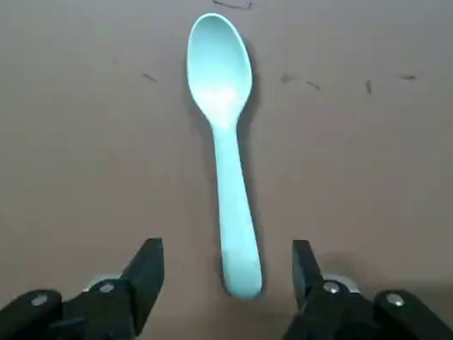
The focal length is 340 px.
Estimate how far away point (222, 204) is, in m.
0.177
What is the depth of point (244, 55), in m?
0.163
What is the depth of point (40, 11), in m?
0.181
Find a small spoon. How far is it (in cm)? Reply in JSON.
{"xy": [223, 142], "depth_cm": 17.1}
